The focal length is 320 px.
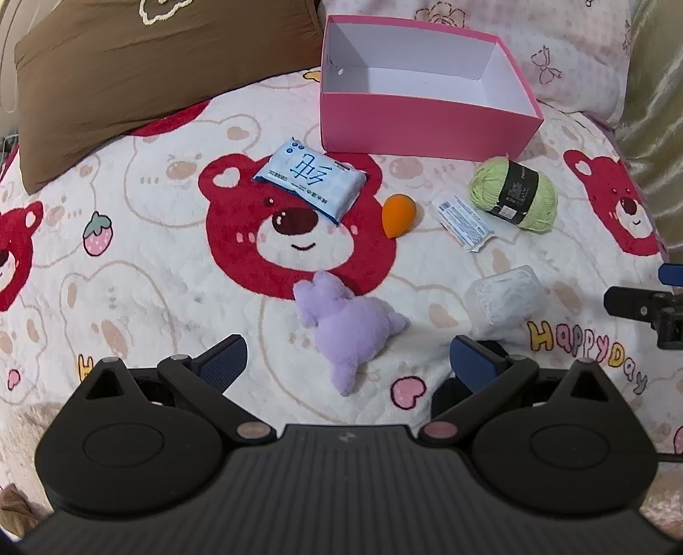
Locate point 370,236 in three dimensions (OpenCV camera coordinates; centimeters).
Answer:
(3.2, -3.1, 37.6)

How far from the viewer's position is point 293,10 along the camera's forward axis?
37.5cm

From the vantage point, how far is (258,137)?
0.423 meters

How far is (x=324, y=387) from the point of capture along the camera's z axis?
11.91 inches

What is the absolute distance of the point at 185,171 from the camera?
404mm

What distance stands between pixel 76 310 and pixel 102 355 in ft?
0.268

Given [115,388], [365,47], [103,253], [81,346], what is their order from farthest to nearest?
[365,47] > [103,253] > [81,346] > [115,388]

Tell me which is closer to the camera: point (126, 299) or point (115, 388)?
point (115, 388)

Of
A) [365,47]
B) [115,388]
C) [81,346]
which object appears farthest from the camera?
[365,47]

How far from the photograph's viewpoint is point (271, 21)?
378mm

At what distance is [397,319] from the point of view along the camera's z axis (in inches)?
12.96

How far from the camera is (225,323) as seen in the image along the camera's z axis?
1.079ft

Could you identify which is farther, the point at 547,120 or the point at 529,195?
the point at 547,120

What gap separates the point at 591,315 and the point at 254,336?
42.6 centimetres

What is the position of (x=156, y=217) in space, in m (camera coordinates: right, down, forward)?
(-0.254, -0.061, 0.378)

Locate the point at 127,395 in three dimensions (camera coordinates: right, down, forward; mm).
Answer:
(-55, 34, 63)

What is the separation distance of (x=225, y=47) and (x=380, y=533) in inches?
21.50

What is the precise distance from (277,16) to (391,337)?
0.482 meters

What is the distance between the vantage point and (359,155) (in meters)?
0.419

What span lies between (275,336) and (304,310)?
0.160 feet

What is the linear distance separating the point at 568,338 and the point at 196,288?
455 mm

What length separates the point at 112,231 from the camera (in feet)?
1.211

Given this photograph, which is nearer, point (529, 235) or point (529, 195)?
point (529, 195)
